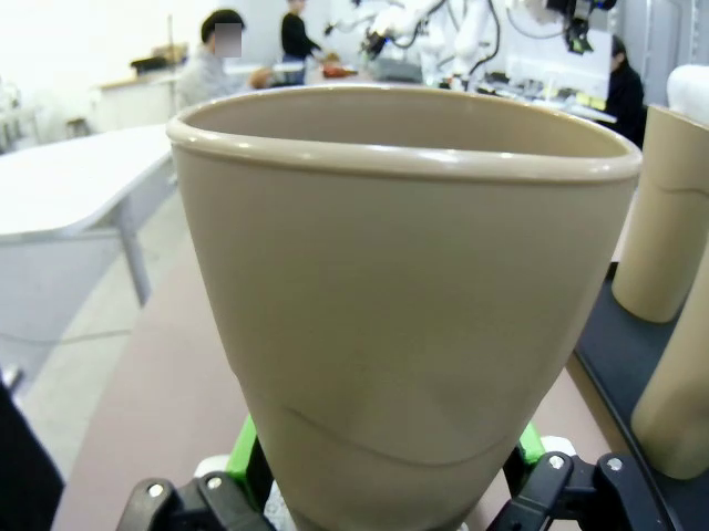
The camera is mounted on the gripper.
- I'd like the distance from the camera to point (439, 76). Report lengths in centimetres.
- About 221.7 cm.
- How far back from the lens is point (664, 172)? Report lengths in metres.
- About 0.209 m.
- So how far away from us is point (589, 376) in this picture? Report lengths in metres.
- About 0.203 m.
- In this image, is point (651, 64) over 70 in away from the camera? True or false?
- True.
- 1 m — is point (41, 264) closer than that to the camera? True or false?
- False.
